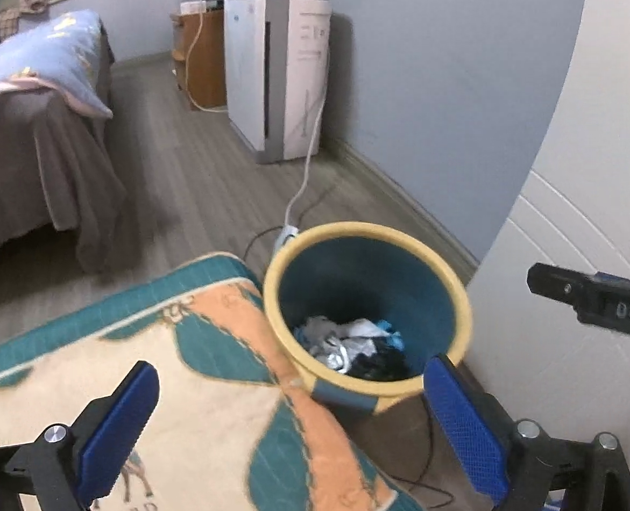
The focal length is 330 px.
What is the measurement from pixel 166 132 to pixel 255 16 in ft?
2.34

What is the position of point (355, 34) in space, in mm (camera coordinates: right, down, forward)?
(133, -667, 833)

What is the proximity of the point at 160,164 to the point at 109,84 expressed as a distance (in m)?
1.12

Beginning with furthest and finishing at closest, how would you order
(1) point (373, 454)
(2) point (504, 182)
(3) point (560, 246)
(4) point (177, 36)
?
(4) point (177, 36) → (2) point (504, 182) → (1) point (373, 454) → (3) point (560, 246)

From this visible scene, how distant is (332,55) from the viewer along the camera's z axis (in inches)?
38.05

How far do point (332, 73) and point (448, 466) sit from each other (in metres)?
1.14

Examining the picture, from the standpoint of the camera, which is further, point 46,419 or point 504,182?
point 504,182

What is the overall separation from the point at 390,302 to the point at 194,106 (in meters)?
1.42

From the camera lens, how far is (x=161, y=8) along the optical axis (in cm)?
212.0

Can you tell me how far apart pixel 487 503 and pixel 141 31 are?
11.713 feet

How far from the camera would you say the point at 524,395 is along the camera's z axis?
0.47 meters

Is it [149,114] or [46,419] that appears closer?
[46,419]

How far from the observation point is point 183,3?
113.4 centimetres

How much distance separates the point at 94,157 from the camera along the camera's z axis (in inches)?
26.13

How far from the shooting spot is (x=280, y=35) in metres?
0.80

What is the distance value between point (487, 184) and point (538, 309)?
0.32 m

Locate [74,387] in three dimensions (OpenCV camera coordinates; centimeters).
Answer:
(-27.9, 15.3, 28.9)

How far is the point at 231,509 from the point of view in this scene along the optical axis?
231 millimetres

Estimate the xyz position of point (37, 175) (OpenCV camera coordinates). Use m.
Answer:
(-0.587, -0.181, 0.510)

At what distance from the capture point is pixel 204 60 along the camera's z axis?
1279mm

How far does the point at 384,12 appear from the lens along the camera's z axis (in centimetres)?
70.1

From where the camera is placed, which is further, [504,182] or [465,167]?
[465,167]

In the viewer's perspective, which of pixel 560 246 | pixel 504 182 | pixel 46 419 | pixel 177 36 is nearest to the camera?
pixel 46 419
